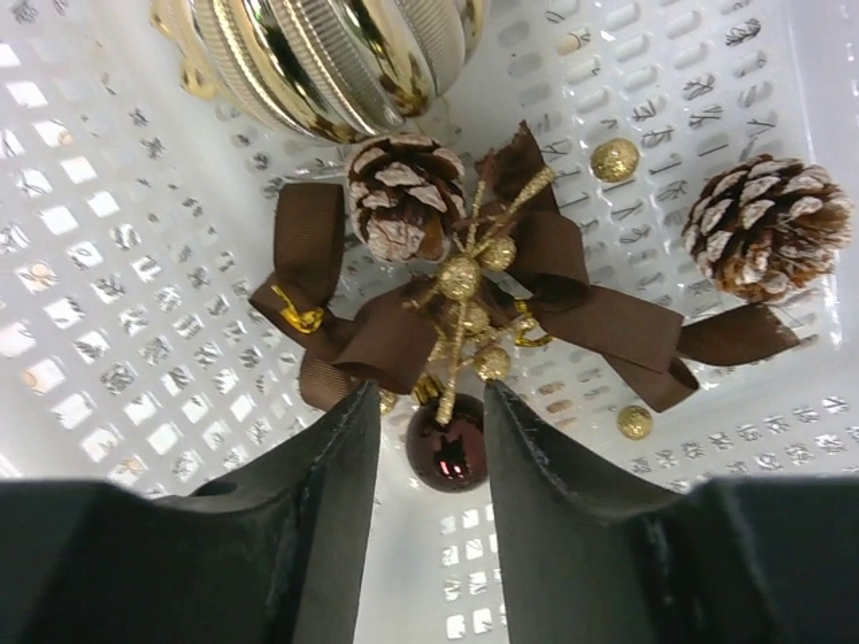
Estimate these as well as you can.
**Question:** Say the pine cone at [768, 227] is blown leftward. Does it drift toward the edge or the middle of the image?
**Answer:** the middle

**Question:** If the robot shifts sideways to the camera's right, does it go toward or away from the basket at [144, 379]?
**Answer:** away from

